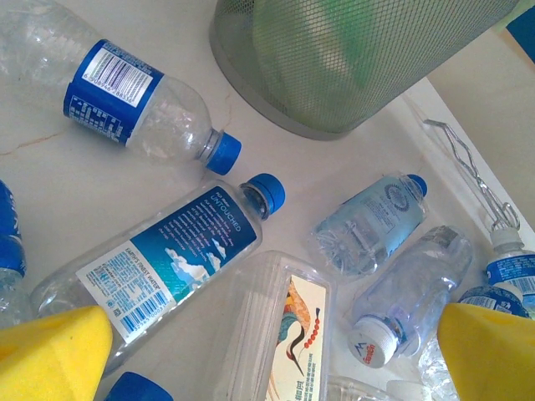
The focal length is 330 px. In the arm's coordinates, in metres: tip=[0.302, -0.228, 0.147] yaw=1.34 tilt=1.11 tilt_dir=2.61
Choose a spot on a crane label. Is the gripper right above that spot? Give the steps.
Crane label: pixel (287, 334)
Going straight down, the gripper lands at: (159, 367)
Offset right in the picture ~ 0.049 m
Offset up in the picture ~ 0.013 m
Picture right, in the arm's axes = (cos(yaw), sin(yaw)) = (cos(1.34), sin(1.34)) = (0.229, 0.973)
Picture up, in the arm's axes = (-sin(yaw), cos(yaw)) = (-0.973, 0.229)
Move = offset right * picture right + offset up * picture up = 0.049 * (0.229, 0.973) + 0.013 * (-0.973, 0.229) = (-0.001, 0.051) m
Goal = tip + move = (0.302, -0.228) + (-0.001, 0.051) = (0.301, -0.177) m
Length of the move = sqrt((-0.001)**2 + 0.051**2) = 0.051 m
Lined up (within 0.02 m)? 0.051 >= 0.02, so no
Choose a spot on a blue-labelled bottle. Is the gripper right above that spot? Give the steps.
Blue-labelled bottle: pixel (170, 259)
Going straight down, the gripper lands at: (159, 367)
Offset right in the picture ~ -0.015 m (measured parallel to the ground, though from here the point appears right of the landing spot)
Offset up in the picture ~ 0.044 m
Picture right, in the arm's axes = (cos(yaw), sin(yaw)) = (cos(1.34), sin(1.34)) = (0.229, 0.973)
Picture up, in the arm's axes = (-sin(yaw), cos(yaw)) = (-0.973, 0.229)
Move = offset right * picture right + offset up * picture up = -0.015 * (0.229, 0.973) + 0.044 * (-0.973, 0.229) = (-0.046, -0.005) m
Goal = tip + move = (0.302, -0.228) + (-0.046, -0.005) = (0.256, -0.233) m
Length of the move = sqrt((-0.046)**2 + (-0.005)**2) = 0.046 m
Lined up (within 0.02 m)? 0.046 >= 0.02, so no
